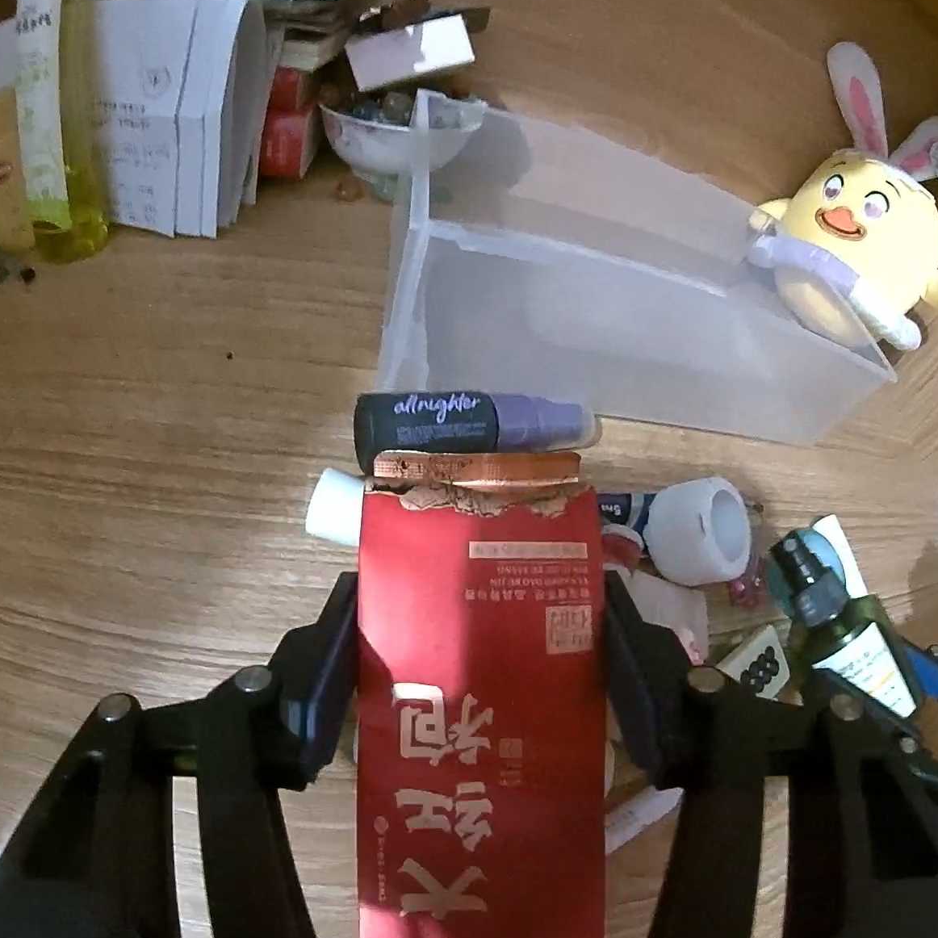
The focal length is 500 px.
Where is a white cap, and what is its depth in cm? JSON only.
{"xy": [337, 508], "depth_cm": 13.4}
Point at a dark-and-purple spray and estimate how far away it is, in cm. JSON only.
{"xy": [474, 419], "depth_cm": 16.2}
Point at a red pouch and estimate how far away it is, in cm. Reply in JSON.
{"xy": [478, 712], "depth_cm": 9.0}
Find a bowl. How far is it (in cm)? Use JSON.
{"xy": [393, 143], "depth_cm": 23.8}
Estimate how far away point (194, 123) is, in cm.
16.0
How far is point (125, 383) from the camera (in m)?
0.16
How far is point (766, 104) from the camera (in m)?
0.29
